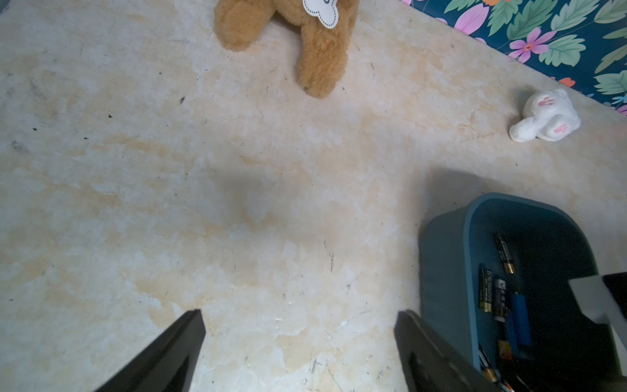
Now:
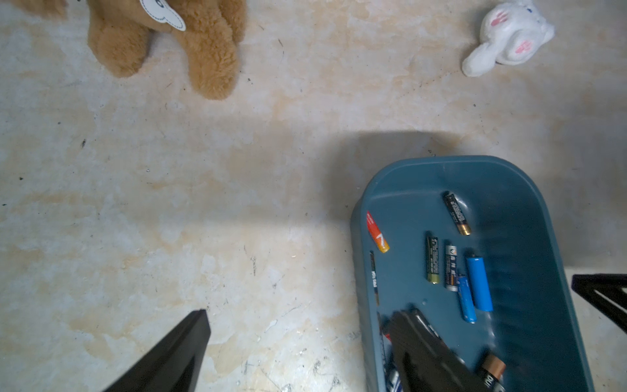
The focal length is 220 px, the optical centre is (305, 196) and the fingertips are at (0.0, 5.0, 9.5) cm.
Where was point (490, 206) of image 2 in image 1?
[535, 252]
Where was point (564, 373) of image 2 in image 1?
out of view
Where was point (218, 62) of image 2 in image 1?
[335, 65]
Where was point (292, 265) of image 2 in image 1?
[365, 269]
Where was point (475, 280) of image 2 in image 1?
[518, 316]
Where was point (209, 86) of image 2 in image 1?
[320, 83]
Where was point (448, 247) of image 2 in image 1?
[498, 281]
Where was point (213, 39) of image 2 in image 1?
[339, 44]
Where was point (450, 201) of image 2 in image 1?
[501, 240]
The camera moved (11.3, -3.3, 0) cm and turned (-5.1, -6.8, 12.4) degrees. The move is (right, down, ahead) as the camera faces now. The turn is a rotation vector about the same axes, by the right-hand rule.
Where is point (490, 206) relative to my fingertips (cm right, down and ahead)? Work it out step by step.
Same point in image 1: (535, 252)
Lens distortion: small
Corrected for the turn = (535, 252) rotated by (5.1, 6.8, -12.4) degrees = (601, 178)
Shift in x = 601 - 490 = 111 px
Pixels from centre = 601 - 305 = 296 px
Depth = (focal length * move right - pixels from centre * move ahead) / shift = (220 * 11.3 - 296 * 0) / 111 = (2486 - 0) / 111 = 2486 / 111 = 22.4 cm
Right of the camera = (x - centre x) * depth / focal length = (490 - 305) * 22.4 / 220 = 18.8 cm
Down from the camera = (y - centre y) * depth / focal length = (206 - 196) * 22.4 / 220 = 1.0 cm
From the fingertips = (right, down, depth) - fingertips = (18.8, 1.0, 22.4) - (0.0, 5.0, 9.5) = (18.8, -4.0, 12.9) cm
Between the fingers? no
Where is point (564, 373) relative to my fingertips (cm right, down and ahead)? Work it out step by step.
Same point in image 1: out of view, so can't triangulate
Estimated depth ~ 17.2 cm
Right of the camera ~ 20.4 cm
Down from the camera ~ 13.0 cm
From the fingertips = (right, down, depth) - fingertips = (20.4, 13.0, 17.2) - (0.0, 5.0, 9.5) = (20.4, 8.0, 7.7) cm
Between the fingers? no
